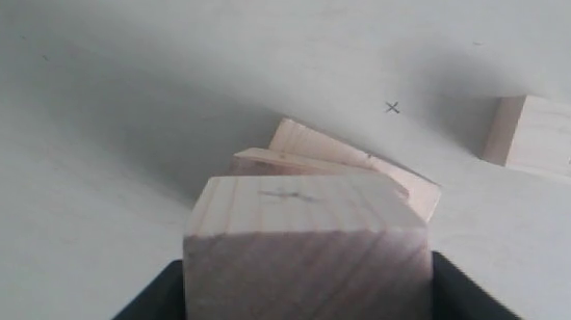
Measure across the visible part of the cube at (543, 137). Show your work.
Physical size ≈ 3.9 cm
Edges: (533, 174), (553, 101)
Apparent size = √((553 - 533)² + (174 - 101)²) = 76 px
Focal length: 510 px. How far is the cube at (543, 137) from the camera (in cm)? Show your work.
Distance from the camera = focal length · physical size / apparent size = 510 · 3.9 / 76 = 26.2 cm
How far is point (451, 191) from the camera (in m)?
0.31
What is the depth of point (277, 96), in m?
0.31
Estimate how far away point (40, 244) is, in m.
0.32
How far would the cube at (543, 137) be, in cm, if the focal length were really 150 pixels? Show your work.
Distance from the camera = focal length · physical size / apparent size = 150 · 3.9 / 76 = 7.7 cm
